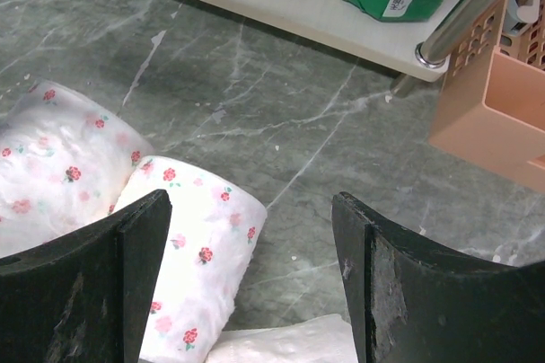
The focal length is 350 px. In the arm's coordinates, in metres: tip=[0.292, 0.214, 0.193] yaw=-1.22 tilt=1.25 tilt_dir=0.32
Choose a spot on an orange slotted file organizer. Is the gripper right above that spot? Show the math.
Orange slotted file organizer: pixel (491, 113)
Going straight down, the gripper lands at: (248, 229)
Gap right in the image ≈ 0.206 m
Gap up in the image ≈ 0.103 m
Image right, in the arm's axes = (cos(yaw), sin(yaw)) = (cos(-1.22), sin(-1.22)) = (0.344, -0.939)
Image up, in the arm's axes = (-sin(yaw), cos(yaw)) = (0.939, 0.344)
Move = gap right × image right + gap up × image up = 0.206 × (0.344, -0.939) + 0.103 × (0.939, 0.344) = (0.168, -0.158) m
New position = tip + move = (0.292, 0.214) + (0.168, -0.158) = (0.460, 0.056) m
Length of the move = √(0.168² + (-0.158)²) = 0.231 m
Lined up (within 0.02 m)? 0.231 ≥ 0.02, so no
